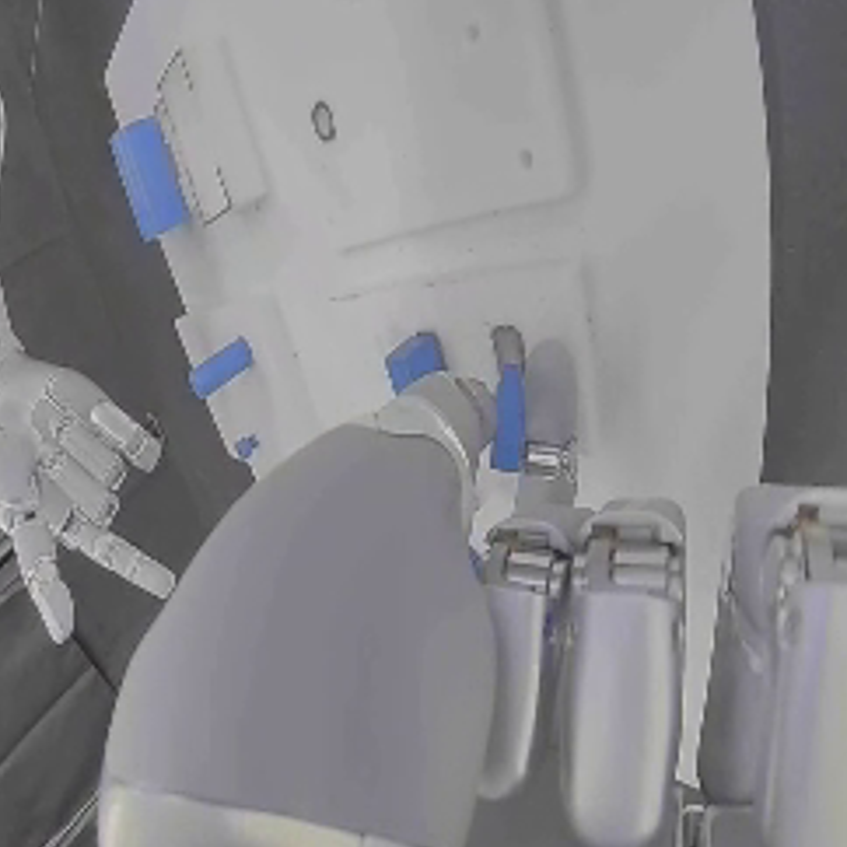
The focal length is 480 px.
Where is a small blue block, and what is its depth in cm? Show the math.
Pixel: (141, 155)
Edge pixels: (131, 123), (167, 232)
Size in pixels = √((167 - 131)² + (232 - 123)²) = 115 px
Actual size ≈ 6.2 cm
Distance from the camera = focal length · actual size / size in pixels = 480 · 6.2 / 115 = 25.9 cm
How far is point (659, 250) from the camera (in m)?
0.113
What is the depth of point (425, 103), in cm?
12.7
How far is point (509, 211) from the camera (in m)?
0.136
